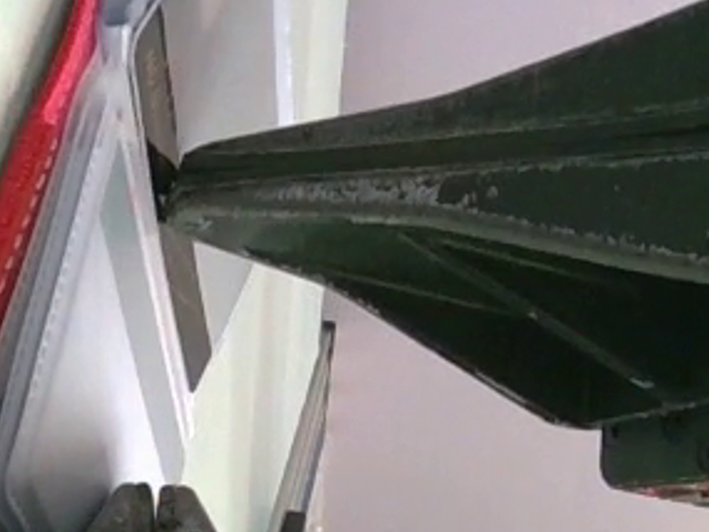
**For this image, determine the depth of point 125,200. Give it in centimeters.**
13.8

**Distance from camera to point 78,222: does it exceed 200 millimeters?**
no

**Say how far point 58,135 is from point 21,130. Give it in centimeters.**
0.4

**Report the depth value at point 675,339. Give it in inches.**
6.7

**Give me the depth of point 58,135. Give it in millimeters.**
123

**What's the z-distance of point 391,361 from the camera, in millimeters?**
746

